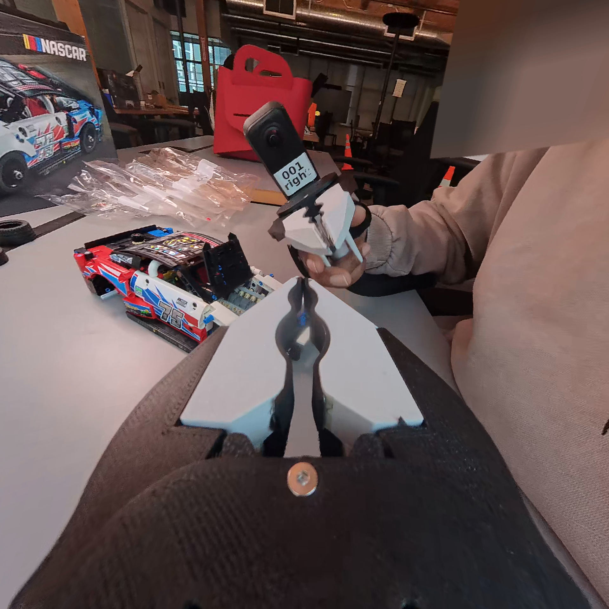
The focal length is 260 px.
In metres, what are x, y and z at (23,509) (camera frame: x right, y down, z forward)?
(-0.158, 0.115, 0.143)

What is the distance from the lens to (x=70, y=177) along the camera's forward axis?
1.619 feet

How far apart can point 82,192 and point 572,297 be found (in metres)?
0.69

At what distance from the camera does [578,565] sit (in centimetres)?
15.3

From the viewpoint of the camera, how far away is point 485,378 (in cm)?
23.5

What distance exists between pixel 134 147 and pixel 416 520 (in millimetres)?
1179

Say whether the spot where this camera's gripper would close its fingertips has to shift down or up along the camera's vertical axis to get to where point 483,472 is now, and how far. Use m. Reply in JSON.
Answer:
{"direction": "down", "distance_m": 0.051}

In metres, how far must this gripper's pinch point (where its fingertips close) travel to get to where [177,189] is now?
0.49

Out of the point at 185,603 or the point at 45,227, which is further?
the point at 45,227

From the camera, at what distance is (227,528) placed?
4.4 cm

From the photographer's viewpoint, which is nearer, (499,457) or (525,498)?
(499,457)

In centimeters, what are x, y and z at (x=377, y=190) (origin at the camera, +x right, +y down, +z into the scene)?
(29.7, -46.2, 103.8)

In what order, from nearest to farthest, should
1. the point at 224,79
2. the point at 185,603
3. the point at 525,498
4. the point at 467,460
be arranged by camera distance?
the point at 185,603, the point at 467,460, the point at 525,498, the point at 224,79

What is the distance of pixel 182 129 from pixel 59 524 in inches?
81.39

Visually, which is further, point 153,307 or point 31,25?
point 31,25

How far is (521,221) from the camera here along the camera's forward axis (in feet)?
0.80

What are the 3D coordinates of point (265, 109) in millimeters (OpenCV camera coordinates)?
(-35, -177, 232)

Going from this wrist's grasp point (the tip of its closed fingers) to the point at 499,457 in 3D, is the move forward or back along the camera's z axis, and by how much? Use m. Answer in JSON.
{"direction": "back", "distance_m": 0.095}

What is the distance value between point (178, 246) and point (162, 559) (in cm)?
27.3

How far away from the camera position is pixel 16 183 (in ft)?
1.40

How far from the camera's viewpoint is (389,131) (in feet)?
13.41

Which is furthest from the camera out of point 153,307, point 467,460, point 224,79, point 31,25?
point 224,79

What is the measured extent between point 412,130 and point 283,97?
13.200 feet

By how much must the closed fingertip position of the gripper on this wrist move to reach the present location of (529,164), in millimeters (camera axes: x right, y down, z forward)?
(243, -137, 124)

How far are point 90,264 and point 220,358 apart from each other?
28.4 centimetres

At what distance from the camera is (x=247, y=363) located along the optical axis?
0.266ft

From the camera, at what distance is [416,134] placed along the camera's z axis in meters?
1.26
